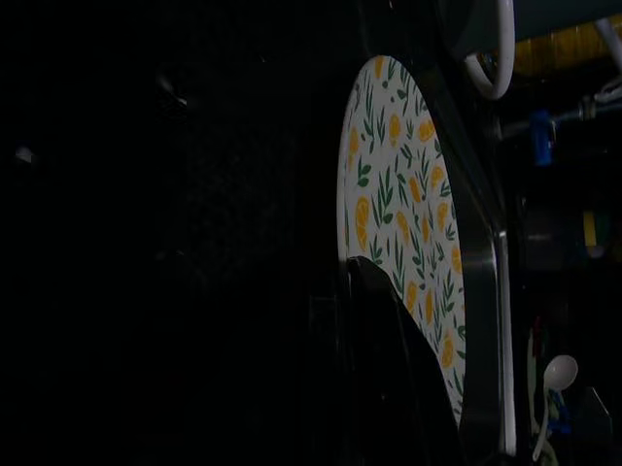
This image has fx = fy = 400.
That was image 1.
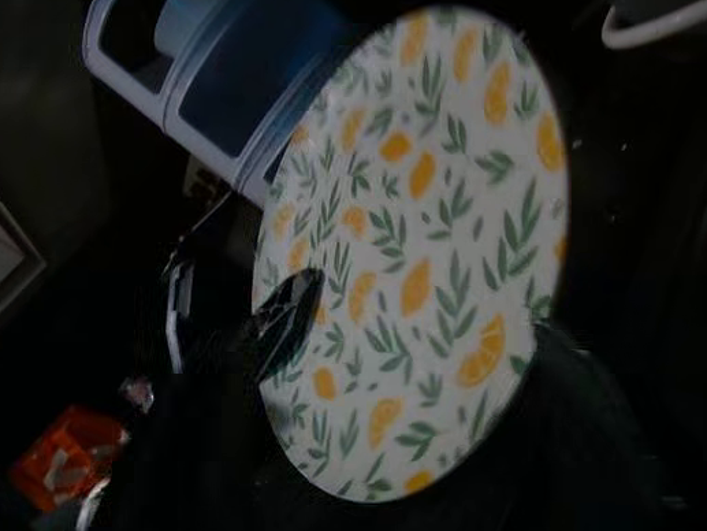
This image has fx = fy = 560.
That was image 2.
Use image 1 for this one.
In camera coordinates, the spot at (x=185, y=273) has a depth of 8.1 centimetres.
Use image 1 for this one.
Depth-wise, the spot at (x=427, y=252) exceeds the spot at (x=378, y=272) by 12.9 centimetres.
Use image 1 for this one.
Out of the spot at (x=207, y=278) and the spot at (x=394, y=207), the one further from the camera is the spot at (x=394, y=207).
